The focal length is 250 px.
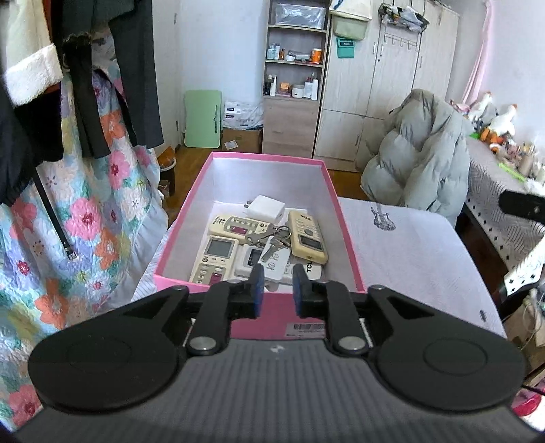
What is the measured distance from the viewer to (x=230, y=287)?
3.71 inches

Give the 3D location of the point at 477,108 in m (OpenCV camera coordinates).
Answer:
(1.474, -0.746, 1.294)

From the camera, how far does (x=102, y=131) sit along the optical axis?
765mm

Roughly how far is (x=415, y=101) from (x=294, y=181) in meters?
0.95

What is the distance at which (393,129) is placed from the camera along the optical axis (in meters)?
1.20

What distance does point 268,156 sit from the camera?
17.74 inches

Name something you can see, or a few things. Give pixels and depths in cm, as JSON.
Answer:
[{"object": "grey puffer jacket", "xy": [418, 153], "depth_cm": 98.4}, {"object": "white cloth-covered table", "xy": [408, 251], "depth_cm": 43.5}, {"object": "floral quilt", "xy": [95, 221], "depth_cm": 72.9}, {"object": "rack", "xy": [294, 79], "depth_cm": 202.9}, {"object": "pink box", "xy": [340, 223], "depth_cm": 32.4}, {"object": "white charger", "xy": [267, 208], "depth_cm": 45.9}]

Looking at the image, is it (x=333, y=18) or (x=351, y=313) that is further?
(x=333, y=18)

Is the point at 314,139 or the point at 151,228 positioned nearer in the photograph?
the point at 151,228

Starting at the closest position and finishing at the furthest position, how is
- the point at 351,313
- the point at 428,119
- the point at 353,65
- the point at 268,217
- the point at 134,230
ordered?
the point at 351,313 → the point at 268,217 → the point at 428,119 → the point at 134,230 → the point at 353,65

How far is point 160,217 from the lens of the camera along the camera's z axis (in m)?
1.22

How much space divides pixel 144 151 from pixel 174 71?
4.440ft

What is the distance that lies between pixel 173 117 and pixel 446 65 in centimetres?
259.3

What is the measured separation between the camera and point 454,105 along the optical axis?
4.727ft

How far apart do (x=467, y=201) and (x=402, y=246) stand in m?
0.79

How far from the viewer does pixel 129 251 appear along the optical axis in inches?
39.86

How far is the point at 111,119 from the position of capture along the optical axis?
0.86 meters

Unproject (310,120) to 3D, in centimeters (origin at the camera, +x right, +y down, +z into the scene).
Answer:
(29.7, -75.9, 203.9)
